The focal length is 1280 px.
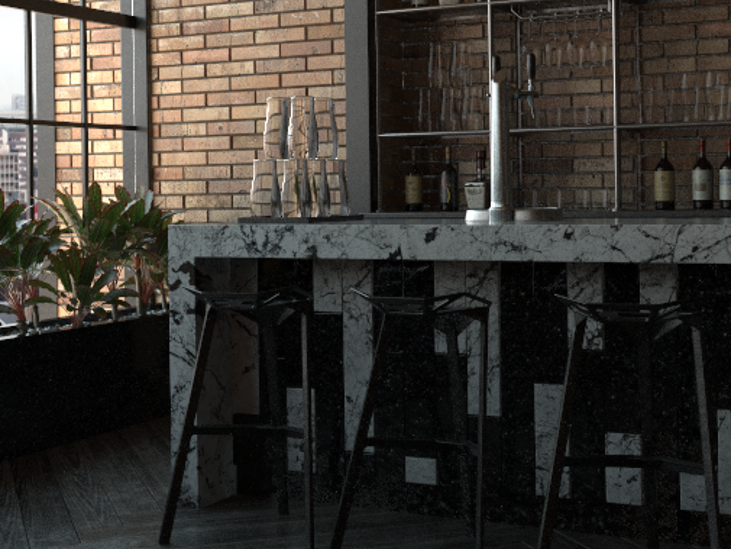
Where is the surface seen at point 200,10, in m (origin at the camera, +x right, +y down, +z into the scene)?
(-0.82, -1.31, 6.29)

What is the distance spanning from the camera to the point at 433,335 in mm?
3933

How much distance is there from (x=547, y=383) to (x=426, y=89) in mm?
2463

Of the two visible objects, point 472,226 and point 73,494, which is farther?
point 73,494

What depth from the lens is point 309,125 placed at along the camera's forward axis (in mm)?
4229

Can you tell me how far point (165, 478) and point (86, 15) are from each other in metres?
2.57

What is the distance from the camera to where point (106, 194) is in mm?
6298

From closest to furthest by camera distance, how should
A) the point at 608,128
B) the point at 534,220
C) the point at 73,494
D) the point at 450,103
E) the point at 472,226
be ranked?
1. the point at 472,226
2. the point at 534,220
3. the point at 73,494
4. the point at 608,128
5. the point at 450,103

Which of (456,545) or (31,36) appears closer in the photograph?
(456,545)

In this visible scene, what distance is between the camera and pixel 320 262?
410 cm

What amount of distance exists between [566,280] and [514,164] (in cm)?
230

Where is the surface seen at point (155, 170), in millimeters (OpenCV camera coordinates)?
(-1065, -530, 6482)

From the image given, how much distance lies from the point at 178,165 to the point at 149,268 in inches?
22.4

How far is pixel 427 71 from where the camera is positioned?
592 cm

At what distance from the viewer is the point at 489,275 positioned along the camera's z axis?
3.84 m

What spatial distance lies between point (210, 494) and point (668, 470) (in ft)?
4.99

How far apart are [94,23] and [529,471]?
3.47 metres

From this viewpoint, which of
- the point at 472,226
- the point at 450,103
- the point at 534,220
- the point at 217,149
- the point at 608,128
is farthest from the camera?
the point at 217,149

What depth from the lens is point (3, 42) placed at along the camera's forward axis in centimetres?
562

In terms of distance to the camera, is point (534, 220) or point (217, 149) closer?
point (534, 220)

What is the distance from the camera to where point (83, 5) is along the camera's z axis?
6081mm

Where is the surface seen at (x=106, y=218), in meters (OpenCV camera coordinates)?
(-1.11, -0.24, 5.47)

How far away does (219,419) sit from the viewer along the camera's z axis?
4.21 m
